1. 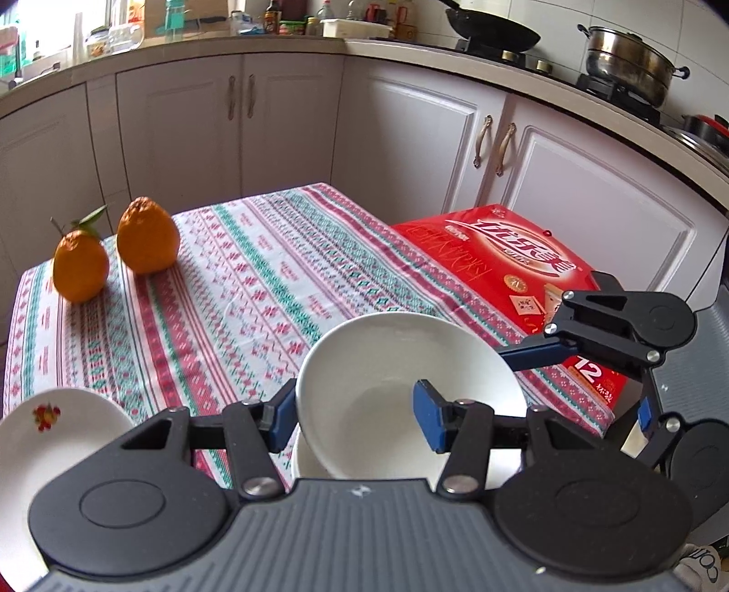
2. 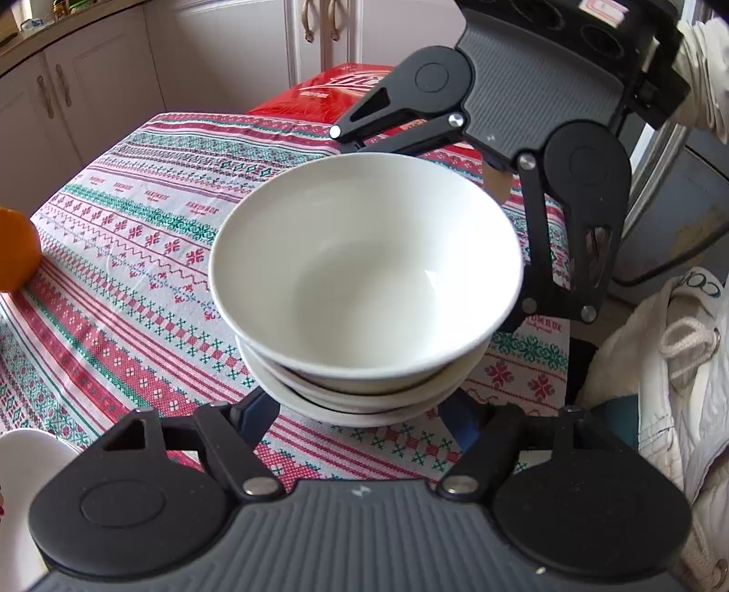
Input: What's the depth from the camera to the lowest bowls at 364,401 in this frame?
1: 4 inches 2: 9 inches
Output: 1
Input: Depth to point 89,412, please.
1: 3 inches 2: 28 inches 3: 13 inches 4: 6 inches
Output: 4
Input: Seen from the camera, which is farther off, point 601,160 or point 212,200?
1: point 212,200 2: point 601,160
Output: 1
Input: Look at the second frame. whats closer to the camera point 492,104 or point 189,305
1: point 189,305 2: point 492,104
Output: 2
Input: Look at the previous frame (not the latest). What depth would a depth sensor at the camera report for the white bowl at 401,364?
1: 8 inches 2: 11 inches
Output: 1
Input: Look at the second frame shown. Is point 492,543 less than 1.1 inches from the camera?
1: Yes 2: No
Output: 2
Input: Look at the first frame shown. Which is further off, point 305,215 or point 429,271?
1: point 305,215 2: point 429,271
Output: 1
